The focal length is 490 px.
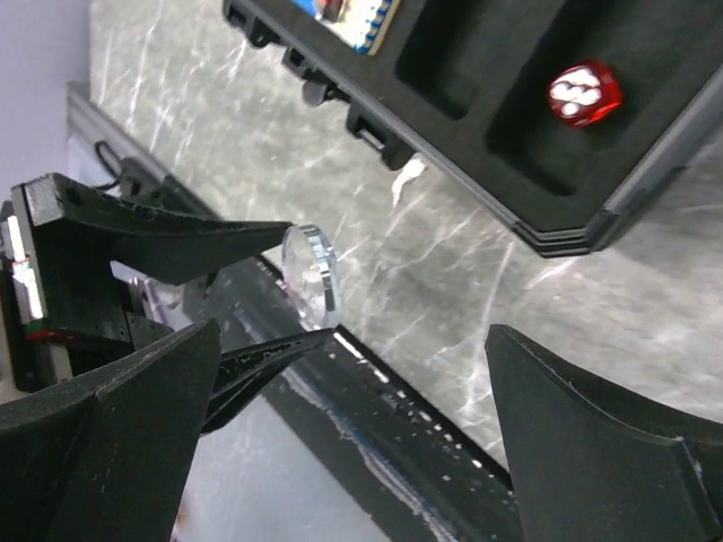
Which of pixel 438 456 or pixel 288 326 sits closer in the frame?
pixel 438 456

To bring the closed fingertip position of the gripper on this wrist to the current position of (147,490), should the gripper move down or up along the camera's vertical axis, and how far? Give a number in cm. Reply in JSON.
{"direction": "down", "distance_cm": 2.8}

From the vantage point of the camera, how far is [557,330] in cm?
24.4

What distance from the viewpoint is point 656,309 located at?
21.0cm

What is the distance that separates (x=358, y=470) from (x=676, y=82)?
0.32m

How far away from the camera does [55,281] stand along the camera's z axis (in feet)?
0.59

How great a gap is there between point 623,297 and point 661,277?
0.02 m

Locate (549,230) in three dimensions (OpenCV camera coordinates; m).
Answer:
(0.067, -0.014, 0.172)

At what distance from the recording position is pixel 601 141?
0.575 feet

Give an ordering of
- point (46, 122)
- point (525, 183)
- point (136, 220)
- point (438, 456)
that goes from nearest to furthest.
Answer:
point (525, 183) < point (136, 220) < point (438, 456) < point (46, 122)

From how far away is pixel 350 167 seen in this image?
324 millimetres

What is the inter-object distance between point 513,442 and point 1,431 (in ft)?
0.34

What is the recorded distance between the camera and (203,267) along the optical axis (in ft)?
0.86

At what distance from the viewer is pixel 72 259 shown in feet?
0.64

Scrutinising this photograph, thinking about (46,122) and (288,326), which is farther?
(46,122)

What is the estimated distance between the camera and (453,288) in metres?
0.28

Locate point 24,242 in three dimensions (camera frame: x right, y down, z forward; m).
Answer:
(-0.122, -0.010, 0.178)

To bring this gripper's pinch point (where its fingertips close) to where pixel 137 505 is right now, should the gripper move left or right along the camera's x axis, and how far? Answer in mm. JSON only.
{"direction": "left", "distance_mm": 42}

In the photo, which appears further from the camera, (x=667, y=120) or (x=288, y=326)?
(x=288, y=326)

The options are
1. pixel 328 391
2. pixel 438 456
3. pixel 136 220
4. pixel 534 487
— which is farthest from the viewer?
pixel 328 391

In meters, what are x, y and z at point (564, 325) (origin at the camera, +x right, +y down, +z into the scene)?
(0.101, 0.027, 0.241)

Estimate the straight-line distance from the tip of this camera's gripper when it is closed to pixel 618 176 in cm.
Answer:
9.8

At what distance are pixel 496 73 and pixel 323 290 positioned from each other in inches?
5.14

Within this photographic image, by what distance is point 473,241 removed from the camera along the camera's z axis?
26.9cm

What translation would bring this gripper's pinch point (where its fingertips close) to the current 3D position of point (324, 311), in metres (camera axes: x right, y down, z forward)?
(-0.016, 0.003, 0.106)

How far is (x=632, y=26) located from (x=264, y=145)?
0.28m

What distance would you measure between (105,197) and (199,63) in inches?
10.66
